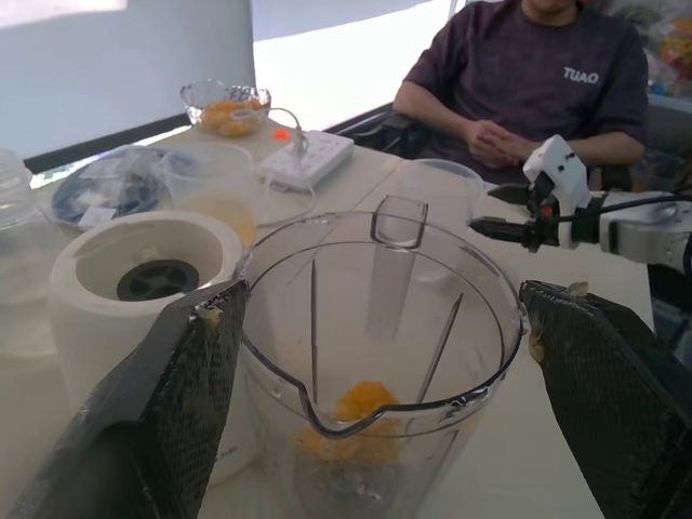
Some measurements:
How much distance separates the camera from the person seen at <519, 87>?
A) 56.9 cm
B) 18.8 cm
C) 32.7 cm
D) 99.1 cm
D
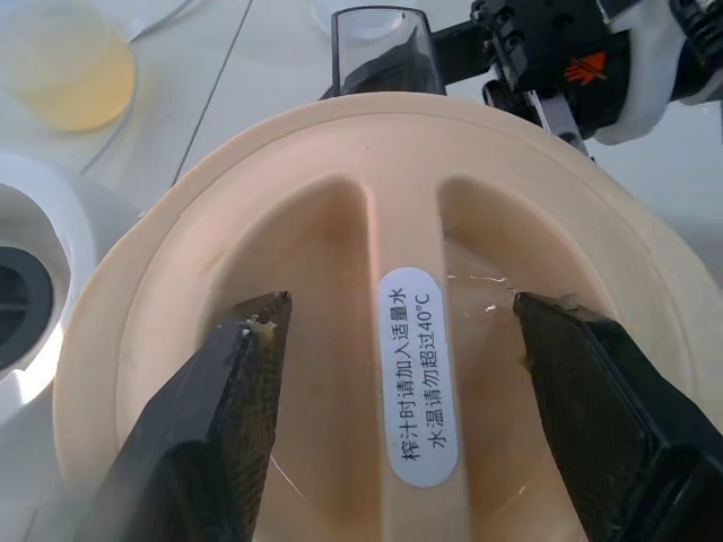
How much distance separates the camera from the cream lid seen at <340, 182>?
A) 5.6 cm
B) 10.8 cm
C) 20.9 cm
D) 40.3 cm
B
